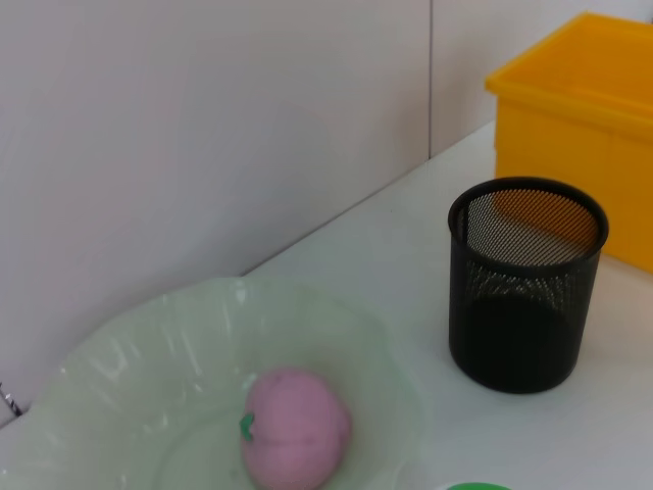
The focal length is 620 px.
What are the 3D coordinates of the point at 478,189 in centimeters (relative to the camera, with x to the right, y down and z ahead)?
(9.4, -3.5, 37.0)

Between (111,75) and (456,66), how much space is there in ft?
1.03

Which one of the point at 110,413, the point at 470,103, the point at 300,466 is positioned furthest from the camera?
the point at 470,103

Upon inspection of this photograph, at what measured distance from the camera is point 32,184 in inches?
13.39

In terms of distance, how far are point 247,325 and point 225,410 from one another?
54mm

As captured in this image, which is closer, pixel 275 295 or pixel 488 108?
pixel 275 295

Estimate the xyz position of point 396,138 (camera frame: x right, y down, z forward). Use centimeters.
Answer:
(6.6, -9.4, 53.4)

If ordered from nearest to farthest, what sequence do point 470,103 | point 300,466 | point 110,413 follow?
point 300,466 → point 110,413 → point 470,103

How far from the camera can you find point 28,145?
1.080ft

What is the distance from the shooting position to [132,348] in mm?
377

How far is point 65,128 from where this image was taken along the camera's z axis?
0.34 metres

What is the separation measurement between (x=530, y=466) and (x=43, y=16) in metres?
0.34

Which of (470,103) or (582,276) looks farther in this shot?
(470,103)

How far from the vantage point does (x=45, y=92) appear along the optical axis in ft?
1.06

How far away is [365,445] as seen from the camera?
0.34 m

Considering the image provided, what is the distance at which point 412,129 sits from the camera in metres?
0.55

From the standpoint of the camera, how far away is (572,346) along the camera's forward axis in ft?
1.21

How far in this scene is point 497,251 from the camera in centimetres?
39.9

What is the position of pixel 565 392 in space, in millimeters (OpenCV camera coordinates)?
(147, 87, 376)

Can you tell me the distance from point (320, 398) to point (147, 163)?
17.6 centimetres

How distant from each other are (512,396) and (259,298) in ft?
0.54

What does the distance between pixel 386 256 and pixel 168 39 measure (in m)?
0.23

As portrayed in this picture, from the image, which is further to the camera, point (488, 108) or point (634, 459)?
point (488, 108)
